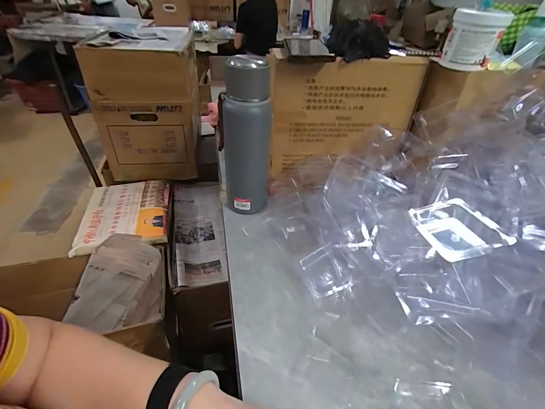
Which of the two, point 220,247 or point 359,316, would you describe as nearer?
point 359,316

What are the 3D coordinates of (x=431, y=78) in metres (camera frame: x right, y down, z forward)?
(0.299, -0.237, 0.530)

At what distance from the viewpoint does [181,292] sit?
82.3 cm

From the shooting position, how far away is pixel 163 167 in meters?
1.170

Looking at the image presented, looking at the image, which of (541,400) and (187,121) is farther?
(187,121)

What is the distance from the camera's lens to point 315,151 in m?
0.598

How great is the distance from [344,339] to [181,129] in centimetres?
96.4

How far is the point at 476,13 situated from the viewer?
43.4cm

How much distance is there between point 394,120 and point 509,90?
18.4 centimetres

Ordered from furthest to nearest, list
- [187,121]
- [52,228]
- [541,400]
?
[52,228] > [187,121] > [541,400]

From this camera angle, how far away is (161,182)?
117.3 cm

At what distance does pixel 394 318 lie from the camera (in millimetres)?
390

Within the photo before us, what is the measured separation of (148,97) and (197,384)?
0.974 metres

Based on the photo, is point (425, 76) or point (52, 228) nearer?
point (425, 76)

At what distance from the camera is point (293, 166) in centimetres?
61.6

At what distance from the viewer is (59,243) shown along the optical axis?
168.1 cm

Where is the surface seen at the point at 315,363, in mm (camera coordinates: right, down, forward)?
(53, 194, 346)

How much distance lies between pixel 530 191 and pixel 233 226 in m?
0.463

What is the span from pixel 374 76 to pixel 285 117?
0.591ft

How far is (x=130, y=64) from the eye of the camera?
2.959ft

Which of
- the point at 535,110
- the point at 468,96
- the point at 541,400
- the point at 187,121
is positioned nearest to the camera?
the point at 541,400

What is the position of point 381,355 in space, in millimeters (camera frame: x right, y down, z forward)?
(137, 191, 356)

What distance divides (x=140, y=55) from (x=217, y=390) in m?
0.969
